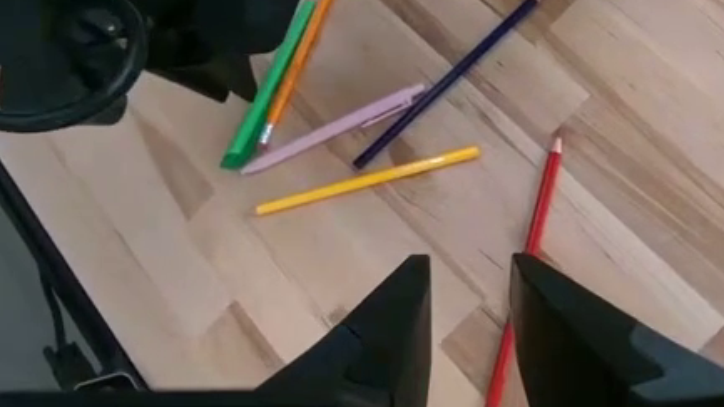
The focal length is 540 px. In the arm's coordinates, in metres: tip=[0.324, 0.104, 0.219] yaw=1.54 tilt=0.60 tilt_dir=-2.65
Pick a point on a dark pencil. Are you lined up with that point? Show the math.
Dark pencil: at (532, 0)
Where the gripper would land, going straight down: (565, 270)
Error right in the image ≈ -0.013 m
Error up in the image ≈ 0.171 m
Image right, in the arm's axes = (cos(yaw), sin(yaw)) = (cos(1.54), sin(1.54)) = (0.031, 1.000)
Image up, in the arm's axes = (-sin(yaw), cos(yaw)) = (-1.000, 0.031)
Move = error right * image right + error up * image up = -0.013 * (0.031, 1.000) + 0.171 * (-1.000, 0.031) = (-0.171, -0.008) m
New position = tip + move = (0.324, 0.104) + (-0.171, -0.008) = (0.153, 0.096) m
Distance to move = sqrt((-0.171)^2 + (-0.008)^2) = 0.171 m
Lined up (within 0.02 m)? 0.171 >= 0.02, so no
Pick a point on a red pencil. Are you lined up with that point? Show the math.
Red pencil: at (494, 394)
Where the gripper would land, going straight down: (565, 270)
Error right in the image ≈ -0.043 m
Error up in the image ≈ -0.072 m
Image right, in the arm's axes = (cos(yaw), sin(yaw)) = (cos(1.54), sin(1.54)) = (0.031, 1.000)
Image up, in the arm's axes = (-sin(yaw), cos(yaw)) = (-1.000, 0.031)
Move = error right * image right + error up * image up = -0.043 * (0.031, 1.000) + (-0.072) * (-1.000, 0.031) = (0.071, -0.045) m
New position = tip + move = (0.324, 0.104) + (0.071, -0.045) = (0.395, 0.059) m
Distance to move = sqrt(0.071^2 + (-0.045)^2) = 0.084 m
Lined up (within 0.02 m)? 0.084 >= 0.02, so no
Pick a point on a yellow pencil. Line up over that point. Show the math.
Yellow pencil: at (465, 154)
Where the gripper would land, going straight down: (565, 270)
Error right in the image ≈ -0.058 m
Error up in the image ≈ 0.072 m
Image right, in the arm's axes = (cos(yaw), sin(yaw)) = (cos(1.54), sin(1.54)) = (0.031, 1.000)
Image up, in the arm's axes = (-sin(yaw), cos(yaw)) = (-1.000, 0.031)
Move = error right * image right + error up * image up = -0.058 * (0.031, 1.000) + 0.072 * (-1.000, 0.031) = (-0.074, -0.056) m
New position = tip + move = (0.324, 0.104) + (-0.074, -0.056) = (0.250, 0.048) m
Distance to move = sqrt((-0.074)^2 + (-0.056)^2) = 0.093 m
Lined up before the move (within 0.02 m)? 0.093 >= 0.02, so no
